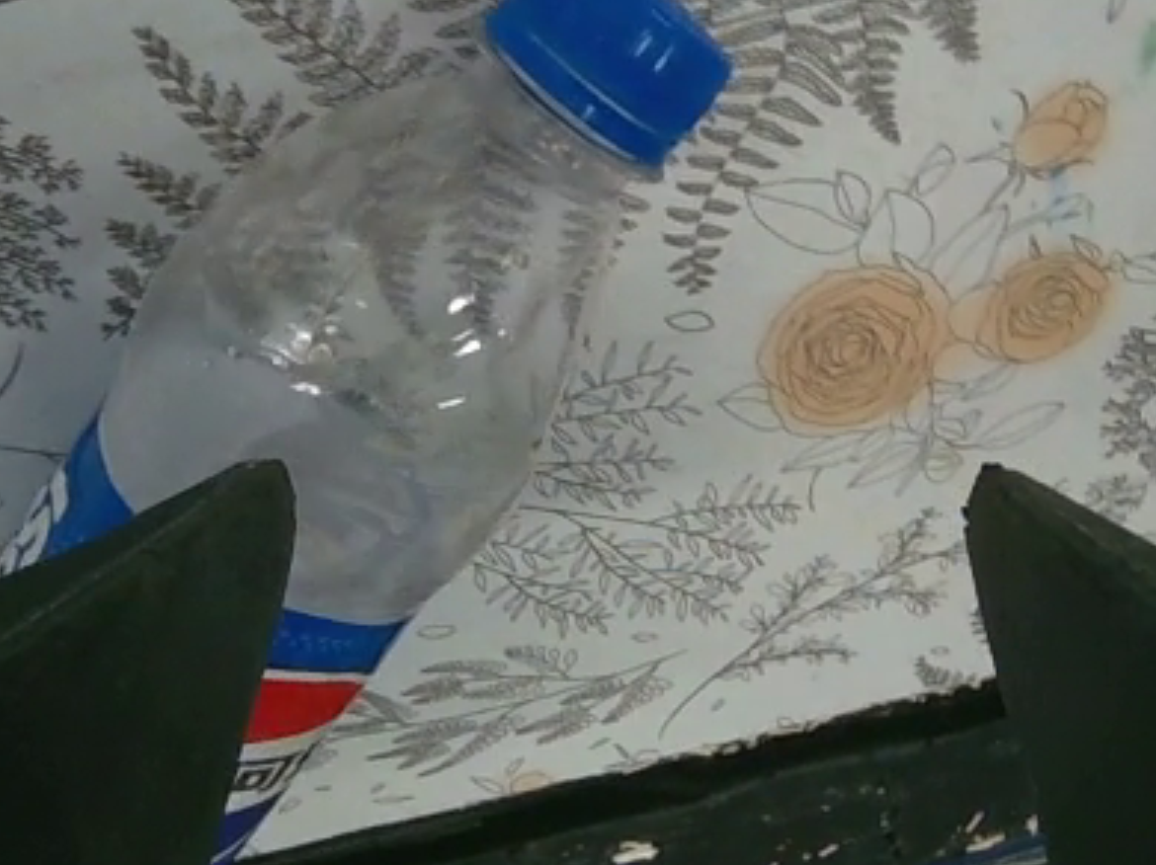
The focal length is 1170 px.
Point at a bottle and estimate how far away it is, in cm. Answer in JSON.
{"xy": [363, 318], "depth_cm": 16.2}
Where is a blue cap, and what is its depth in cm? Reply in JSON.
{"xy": [588, 28], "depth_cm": 14.3}
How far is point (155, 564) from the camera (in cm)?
11.1
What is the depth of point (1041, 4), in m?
0.200
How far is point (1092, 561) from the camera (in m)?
0.110
